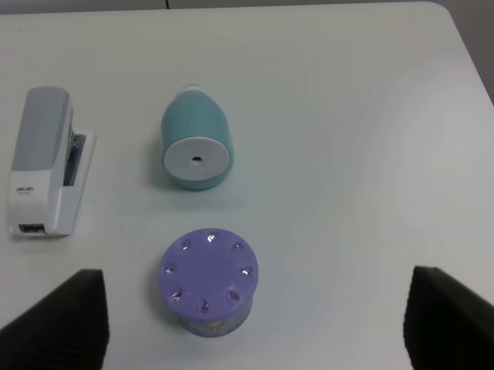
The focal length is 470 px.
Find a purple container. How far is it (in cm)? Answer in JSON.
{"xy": [206, 282], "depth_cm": 34.7}
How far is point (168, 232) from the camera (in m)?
0.44
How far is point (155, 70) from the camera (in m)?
0.58
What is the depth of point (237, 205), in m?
0.46
